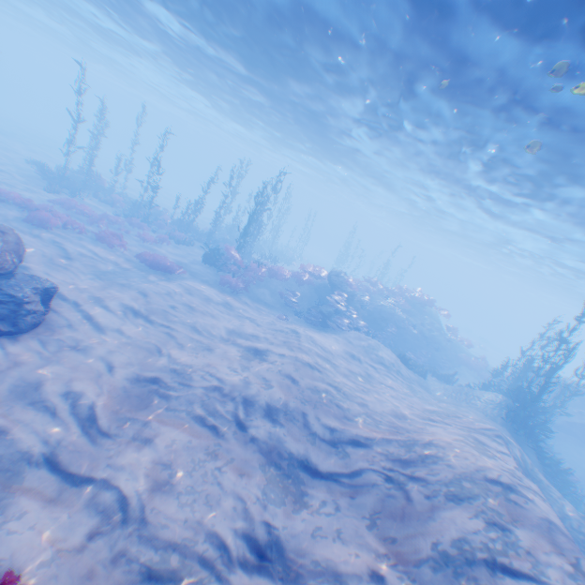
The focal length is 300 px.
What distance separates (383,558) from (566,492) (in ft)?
44.9

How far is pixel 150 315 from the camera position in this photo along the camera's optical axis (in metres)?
12.0

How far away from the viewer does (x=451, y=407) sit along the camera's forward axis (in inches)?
549

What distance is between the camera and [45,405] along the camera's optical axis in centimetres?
650

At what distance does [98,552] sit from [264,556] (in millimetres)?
2684

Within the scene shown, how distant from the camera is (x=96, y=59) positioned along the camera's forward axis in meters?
43.3

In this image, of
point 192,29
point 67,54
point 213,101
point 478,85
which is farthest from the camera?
point 67,54

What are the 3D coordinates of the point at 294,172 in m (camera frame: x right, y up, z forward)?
(0.47, 23.96, 59.92)

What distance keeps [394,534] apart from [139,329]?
959cm

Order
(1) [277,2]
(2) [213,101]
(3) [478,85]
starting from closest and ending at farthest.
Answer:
(3) [478,85] → (1) [277,2] → (2) [213,101]

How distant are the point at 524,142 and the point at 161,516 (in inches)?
678

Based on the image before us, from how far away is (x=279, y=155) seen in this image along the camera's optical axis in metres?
47.8

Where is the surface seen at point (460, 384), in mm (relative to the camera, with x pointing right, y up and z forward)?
(11789, -6479, 21046)

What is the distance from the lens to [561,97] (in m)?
9.29

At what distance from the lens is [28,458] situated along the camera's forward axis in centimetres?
536

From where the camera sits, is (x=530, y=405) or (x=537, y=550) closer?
(x=537, y=550)

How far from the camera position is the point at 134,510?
5211 millimetres

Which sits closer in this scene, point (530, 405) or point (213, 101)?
point (530, 405)

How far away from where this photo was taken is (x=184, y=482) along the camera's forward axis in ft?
19.6

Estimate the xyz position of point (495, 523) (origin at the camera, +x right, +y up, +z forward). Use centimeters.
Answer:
(370, -422, 546)

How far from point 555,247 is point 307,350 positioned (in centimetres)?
2492

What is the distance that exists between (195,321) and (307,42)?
12955mm

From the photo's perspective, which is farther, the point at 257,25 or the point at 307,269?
the point at 307,269
